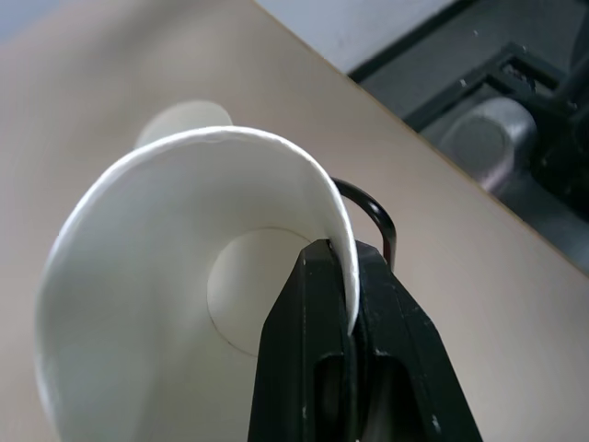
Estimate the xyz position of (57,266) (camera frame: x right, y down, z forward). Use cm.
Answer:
(-4.7, 0.9, 7.1)

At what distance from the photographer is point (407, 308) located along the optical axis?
0.06m

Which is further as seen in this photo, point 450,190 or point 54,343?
point 450,190

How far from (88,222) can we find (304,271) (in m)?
0.04

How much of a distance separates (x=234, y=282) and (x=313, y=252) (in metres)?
0.07

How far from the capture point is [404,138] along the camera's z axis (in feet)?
0.99

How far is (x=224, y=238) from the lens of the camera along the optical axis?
0.13 meters

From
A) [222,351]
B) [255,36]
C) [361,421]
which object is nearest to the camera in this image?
[361,421]

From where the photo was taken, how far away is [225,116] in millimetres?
242

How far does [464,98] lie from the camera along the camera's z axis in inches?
39.94

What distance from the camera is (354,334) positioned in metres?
0.06

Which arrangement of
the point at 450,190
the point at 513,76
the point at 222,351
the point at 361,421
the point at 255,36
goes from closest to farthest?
the point at 361,421
the point at 222,351
the point at 450,190
the point at 255,36
the point at 513,76

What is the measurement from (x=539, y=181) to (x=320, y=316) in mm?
461

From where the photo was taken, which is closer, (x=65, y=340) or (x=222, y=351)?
(x=65, y=340)

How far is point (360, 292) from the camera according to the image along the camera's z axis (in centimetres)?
6.7

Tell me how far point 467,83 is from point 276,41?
84.4cm

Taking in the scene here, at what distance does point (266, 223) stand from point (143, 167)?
0.06 m

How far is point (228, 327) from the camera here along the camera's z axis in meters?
0.13

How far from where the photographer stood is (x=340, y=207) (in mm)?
70

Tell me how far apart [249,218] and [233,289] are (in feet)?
0.10

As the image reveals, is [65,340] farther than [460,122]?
No

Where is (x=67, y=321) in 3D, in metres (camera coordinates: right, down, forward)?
(-0.047, 0.020, 0.074)

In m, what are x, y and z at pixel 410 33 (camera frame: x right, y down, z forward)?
(0.367, -0.598, 1.136)
